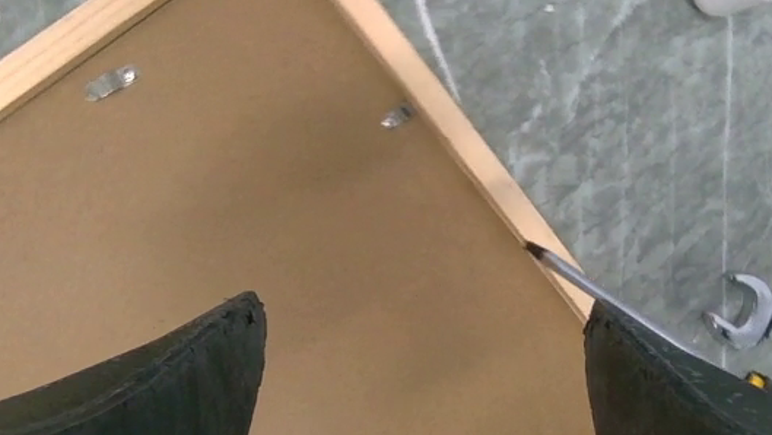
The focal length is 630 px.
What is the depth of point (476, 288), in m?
0.321
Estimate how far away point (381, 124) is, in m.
0.300
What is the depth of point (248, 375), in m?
0.135
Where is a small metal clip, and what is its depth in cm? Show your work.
Position in the image: (118, 78)
Opposite edges: (86, 94), (136, 70)
Size in pixels = sqrt((136 - 86)^2 + (94 - 70)^2) = 55 px
True size: about 2.2 cm
Depth = focal length * true size / size in pixels = 630 * 2.2 / 55 = 25.2 cm
